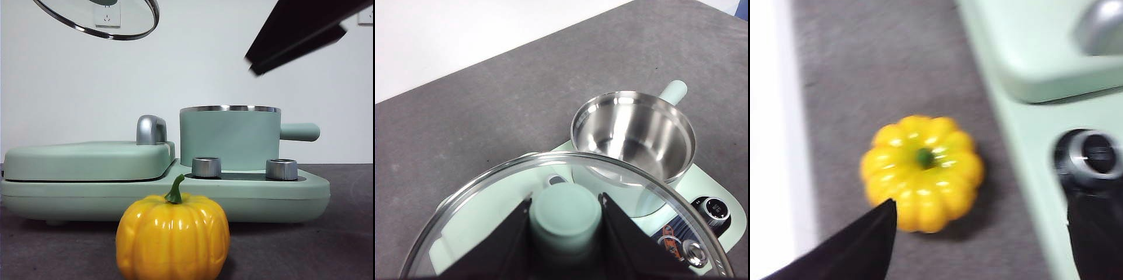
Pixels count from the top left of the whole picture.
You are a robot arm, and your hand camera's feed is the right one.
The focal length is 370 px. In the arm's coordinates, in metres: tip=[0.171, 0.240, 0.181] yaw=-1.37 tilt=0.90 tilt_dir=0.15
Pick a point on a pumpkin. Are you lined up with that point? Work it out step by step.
Pumpkin: at (922, 171)
Going straight down, the gripper lands at: (964, 277)
Offset right in the picture ≈ -0.032 m
Offset up in the picture ≈ 0.055 m
Picture right, in the arm's axes = (cos(yaw), sin(yaw)) = (cos(-1.37), sin(-1.37)) = (0.199, -0.980)
Picture up, in the arm's axes = (-sin(yaw), cos(yaw)) = (0.980, 0.199)
Move = offset right × picture right + offset up × picture up = -0.032 × (0.199, -0.980) + 0.055 × (0.980, 0.199) = (0.048, 0.042) m
New position = tip + move = (0.171, 0.240) + (0.048, 0.042) = (0.219, 0.282) m
Length of the move = √(0.048² + 0.042²) = 0.064 m
Lined up (within 0.02 m)? 0.064 ≥ 0.02, so no
